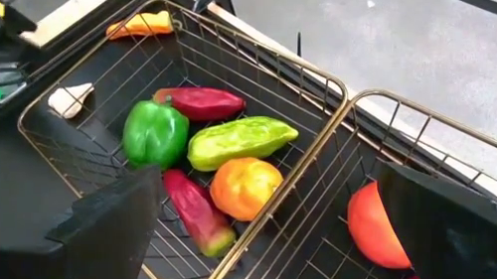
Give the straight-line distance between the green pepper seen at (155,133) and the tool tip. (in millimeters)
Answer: 286 mm
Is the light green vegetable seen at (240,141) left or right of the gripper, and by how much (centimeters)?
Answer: left: 1.8 cm
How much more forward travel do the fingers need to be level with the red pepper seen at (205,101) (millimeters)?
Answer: 311 mm
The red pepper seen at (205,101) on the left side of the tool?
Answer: yes
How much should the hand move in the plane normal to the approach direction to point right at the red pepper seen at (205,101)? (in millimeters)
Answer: left: 65 mm, then down: 69 mm
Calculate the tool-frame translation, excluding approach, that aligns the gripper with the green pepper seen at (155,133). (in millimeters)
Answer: left: 115 mm, then down: 88 mm
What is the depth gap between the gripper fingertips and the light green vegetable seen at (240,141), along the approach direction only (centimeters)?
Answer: 23.6 cm
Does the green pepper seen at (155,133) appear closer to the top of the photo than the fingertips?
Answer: yes
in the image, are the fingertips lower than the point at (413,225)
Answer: no
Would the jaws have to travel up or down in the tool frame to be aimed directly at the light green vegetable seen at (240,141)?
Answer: down
